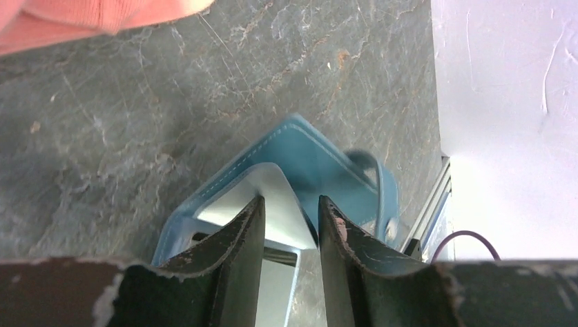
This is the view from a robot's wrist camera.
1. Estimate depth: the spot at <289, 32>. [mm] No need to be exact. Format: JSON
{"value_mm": 198}
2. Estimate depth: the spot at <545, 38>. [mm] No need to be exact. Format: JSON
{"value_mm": 381}
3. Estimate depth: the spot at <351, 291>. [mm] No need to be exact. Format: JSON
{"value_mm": 63}
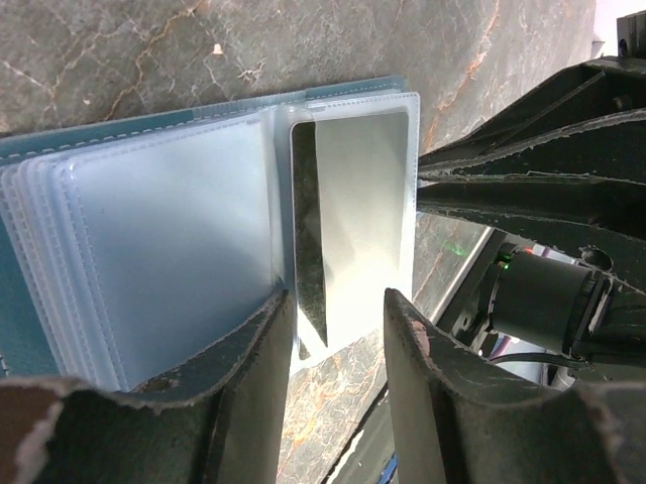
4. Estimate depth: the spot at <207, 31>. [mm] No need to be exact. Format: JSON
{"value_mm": 112}
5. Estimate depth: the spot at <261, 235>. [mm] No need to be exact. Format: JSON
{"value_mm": 132}
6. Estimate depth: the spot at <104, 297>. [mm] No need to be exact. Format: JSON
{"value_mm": 96}
